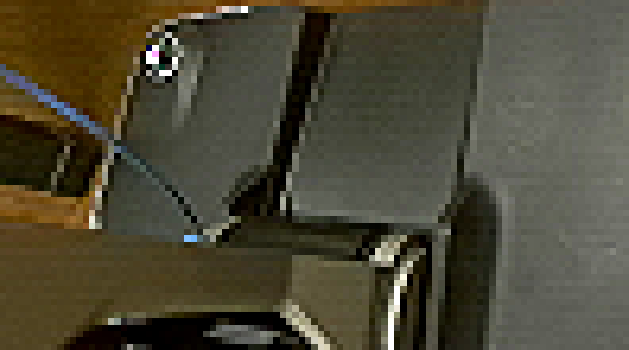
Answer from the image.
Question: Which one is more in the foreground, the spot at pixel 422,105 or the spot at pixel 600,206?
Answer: The spot at pixel 600,206, by the look of it.

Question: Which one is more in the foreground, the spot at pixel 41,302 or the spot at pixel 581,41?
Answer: The spot at pixel 41,302, by the look of it.

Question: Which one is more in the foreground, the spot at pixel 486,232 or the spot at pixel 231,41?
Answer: The spot at pixel 486,232, by the look of it.

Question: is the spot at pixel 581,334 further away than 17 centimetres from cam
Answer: yes

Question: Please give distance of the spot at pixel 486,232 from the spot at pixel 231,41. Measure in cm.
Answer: Around 35.5 centimetres.

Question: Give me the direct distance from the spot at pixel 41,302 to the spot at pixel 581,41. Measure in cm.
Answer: Around 40.9 centimetres, point to point.

